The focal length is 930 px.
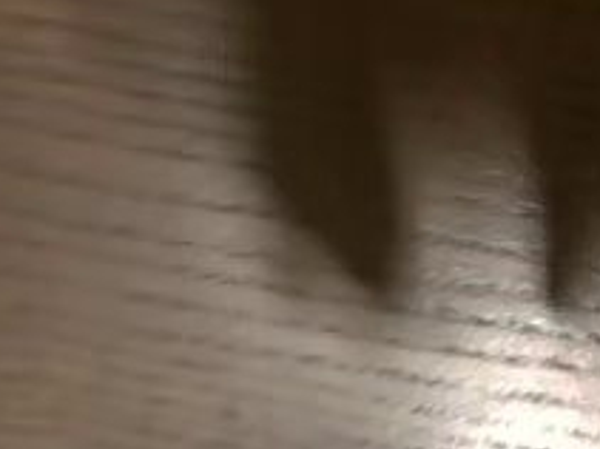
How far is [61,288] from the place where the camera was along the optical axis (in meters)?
0.126

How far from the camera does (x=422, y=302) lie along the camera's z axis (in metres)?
0.116

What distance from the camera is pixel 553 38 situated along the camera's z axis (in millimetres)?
101

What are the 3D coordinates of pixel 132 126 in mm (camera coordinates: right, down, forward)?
(-19, -12, 116)

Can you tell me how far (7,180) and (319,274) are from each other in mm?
40

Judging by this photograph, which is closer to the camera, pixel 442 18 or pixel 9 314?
pixel 442 18

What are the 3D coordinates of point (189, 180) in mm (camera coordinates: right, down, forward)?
(-13, -5, 116)

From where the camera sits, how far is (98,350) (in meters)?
0.128

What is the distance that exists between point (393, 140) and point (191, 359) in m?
0.041

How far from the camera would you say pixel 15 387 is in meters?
0.132

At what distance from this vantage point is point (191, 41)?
110 mm

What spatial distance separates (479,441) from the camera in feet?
0.397

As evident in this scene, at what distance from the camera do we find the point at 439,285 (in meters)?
0.114

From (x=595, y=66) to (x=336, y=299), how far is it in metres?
0.043

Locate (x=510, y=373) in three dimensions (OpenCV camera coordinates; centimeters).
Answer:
(2.7, 1.9, 11.7)

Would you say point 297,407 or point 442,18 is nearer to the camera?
point 442,18

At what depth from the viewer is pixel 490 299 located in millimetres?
114

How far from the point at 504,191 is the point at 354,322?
26 millimetres

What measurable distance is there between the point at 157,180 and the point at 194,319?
1.9cm
